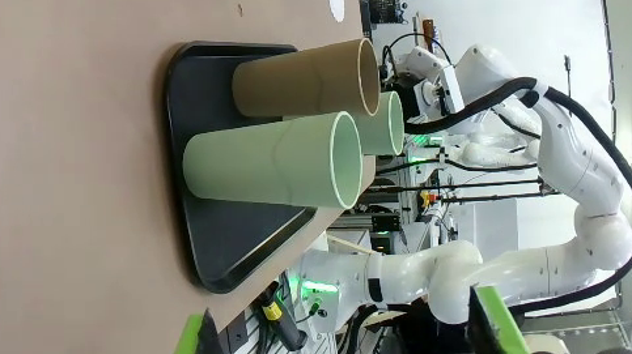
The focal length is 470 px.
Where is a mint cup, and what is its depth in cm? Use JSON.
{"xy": [302, 161], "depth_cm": 38.4}
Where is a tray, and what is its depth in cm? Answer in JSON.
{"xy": [230, 238], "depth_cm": 52.3}
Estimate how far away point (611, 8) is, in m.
3.360
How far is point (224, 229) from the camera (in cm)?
51.1
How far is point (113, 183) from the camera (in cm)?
34.7
